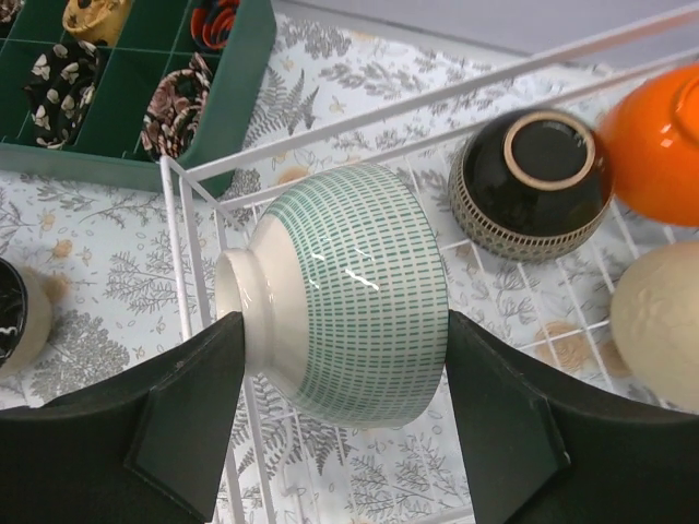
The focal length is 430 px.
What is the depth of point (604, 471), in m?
0.056
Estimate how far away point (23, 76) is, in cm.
41.9
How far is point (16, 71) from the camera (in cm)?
41.3
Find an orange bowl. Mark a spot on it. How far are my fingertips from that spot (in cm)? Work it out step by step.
Where the fingertips would meet: at (345, 322), depth ≈ 14.9 cm
Orange bowl: at (655, 142), depth ≈ 26.9 cm
Forward = object depth − fingertip depth = 26.9 − 14.9 = 12.0 cm
Right of the fingertips ≈ 19.6 cm
Down from the fingertips ≈ -9.8 cm
Straight-line distance = √(forward² + right² + down²) = √(12.0² + 19.6² + (-9.8)²) = 25.0 cm
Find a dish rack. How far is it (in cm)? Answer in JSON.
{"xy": [177, 251], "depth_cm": 24.0}
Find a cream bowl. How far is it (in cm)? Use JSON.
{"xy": [659, 322], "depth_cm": 23.1}
